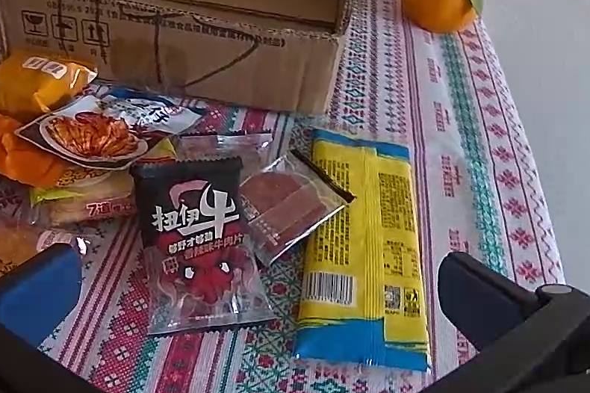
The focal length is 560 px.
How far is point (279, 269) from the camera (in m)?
0.285
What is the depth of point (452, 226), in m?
0.324
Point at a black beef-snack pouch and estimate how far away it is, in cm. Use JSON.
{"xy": [203, 276], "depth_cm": 25.0}
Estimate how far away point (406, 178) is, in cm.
34.3
